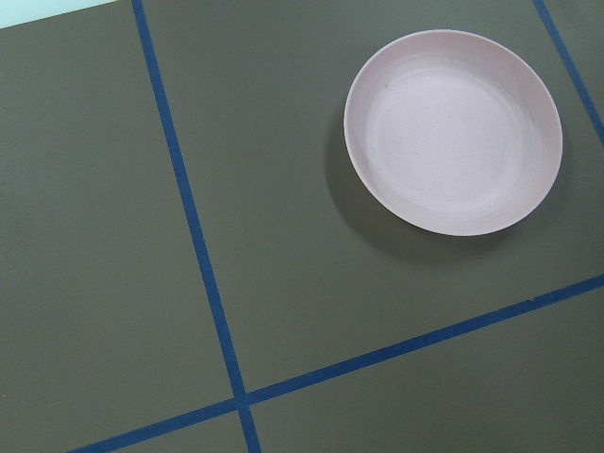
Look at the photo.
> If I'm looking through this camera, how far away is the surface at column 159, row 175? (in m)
0.400m.
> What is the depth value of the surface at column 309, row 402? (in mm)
364mm.
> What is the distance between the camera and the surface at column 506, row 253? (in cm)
39.8cm.
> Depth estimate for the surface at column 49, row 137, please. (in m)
0.402m.
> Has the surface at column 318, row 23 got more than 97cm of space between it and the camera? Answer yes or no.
No.
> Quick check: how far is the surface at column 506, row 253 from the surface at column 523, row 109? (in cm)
14.1cm.
